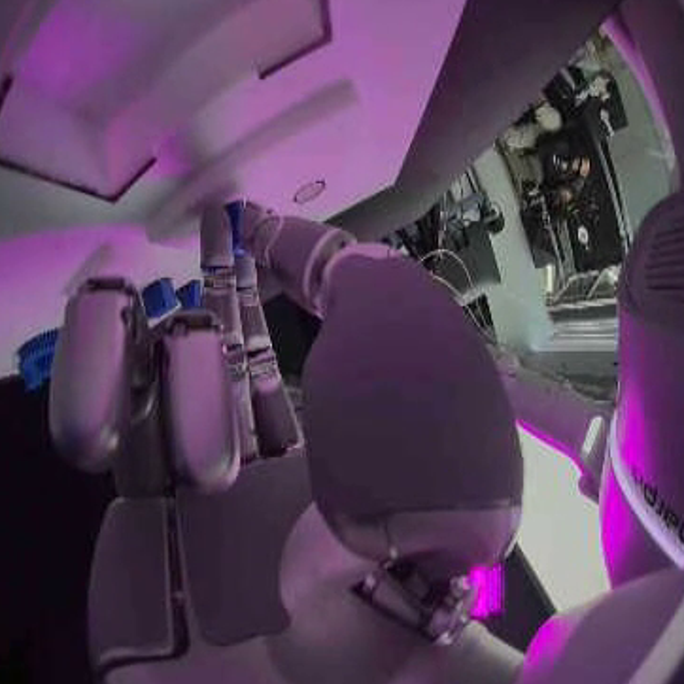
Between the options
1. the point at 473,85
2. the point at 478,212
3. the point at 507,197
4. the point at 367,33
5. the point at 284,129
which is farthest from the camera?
the point at 507,197

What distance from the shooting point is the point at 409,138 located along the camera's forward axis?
0.158 m

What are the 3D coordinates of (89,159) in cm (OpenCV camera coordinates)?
(-5.4, -3.1, 3.1)

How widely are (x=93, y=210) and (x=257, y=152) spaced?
70mm

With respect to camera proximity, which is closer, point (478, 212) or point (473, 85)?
point (473, 85)

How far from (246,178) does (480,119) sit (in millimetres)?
214

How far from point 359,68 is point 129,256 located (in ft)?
0.440

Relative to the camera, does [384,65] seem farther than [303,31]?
Yes

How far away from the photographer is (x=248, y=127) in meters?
0.075

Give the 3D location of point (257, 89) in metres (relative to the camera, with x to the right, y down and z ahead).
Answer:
(-0.025, -0.064, 0.062)

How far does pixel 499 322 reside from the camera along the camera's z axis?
2.632 meters

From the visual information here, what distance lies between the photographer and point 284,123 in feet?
0.275

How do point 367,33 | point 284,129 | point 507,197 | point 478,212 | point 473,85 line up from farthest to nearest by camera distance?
point 507,197 > point 478,212 > point 473,85 > point 284,129 > point 367,33

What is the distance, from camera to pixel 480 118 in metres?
0.176

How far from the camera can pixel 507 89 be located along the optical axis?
0.140 m

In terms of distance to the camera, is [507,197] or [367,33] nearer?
[367,33]

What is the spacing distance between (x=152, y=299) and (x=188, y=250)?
41 millimetres

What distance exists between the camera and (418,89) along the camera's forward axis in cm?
10.6

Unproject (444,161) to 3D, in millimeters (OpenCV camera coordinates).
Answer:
(124, -161, 254)

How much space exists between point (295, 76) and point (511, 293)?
323.1cm

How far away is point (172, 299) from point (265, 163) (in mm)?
107

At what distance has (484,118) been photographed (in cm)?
17.8

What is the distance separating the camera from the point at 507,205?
251.7 cm
